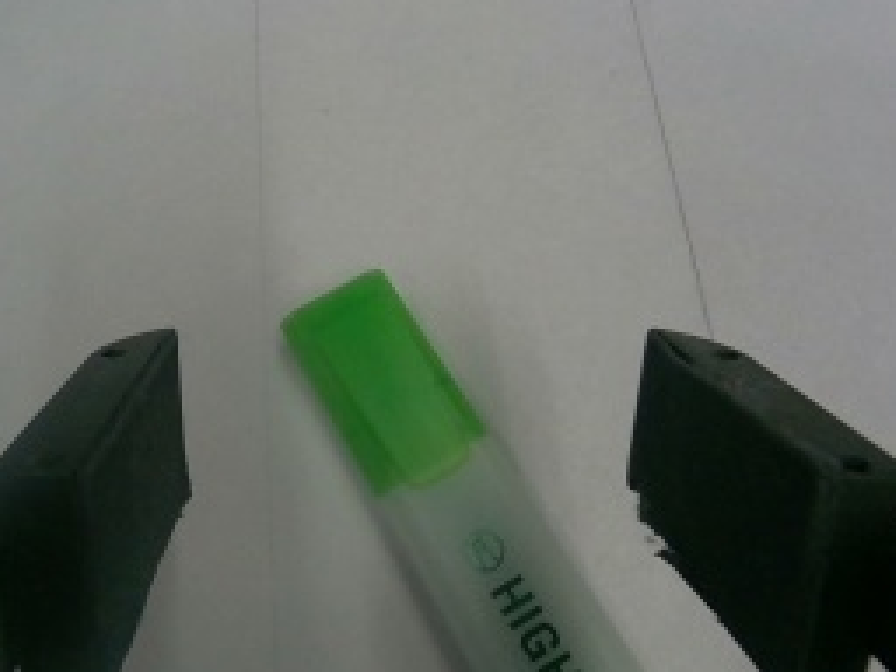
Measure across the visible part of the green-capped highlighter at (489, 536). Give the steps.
Actual size ≈ 2.3 cm
Edges: (423, 579), (535, 507)
Size in the image = √((535 − 423)² + (579 − 507)²) = 133 px
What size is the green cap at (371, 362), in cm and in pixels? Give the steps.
Actual size ≈ 4.0 cm
Edges: (332, 294), (440, 478)
Size in the image = √((440 − 332)² + (478 − 294)²) = 213 px
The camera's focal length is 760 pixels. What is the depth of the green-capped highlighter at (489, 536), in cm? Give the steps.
Distance = focal length × actual size ÷ size in the image = 760 × 2.3 ÷ 133 = 13.1 cm
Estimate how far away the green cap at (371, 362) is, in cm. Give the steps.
Distance = focal length × actual size ÷ size in the image = 760 × 4.0 ÷ 213 = 14.3 cm
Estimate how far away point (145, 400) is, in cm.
8.5
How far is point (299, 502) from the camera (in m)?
0.149
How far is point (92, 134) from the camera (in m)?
0.179
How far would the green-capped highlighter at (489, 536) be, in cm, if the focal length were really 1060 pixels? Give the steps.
Distance = focal length × actual size ÷ size in the image = 1060 × 2.3 ÷ 133 = 18.3 cm
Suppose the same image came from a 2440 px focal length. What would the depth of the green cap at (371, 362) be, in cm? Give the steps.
Distance = focal length × actual size ÷ size in the image = 2440 × 4.0 ÷ 213 = 45.8 cm
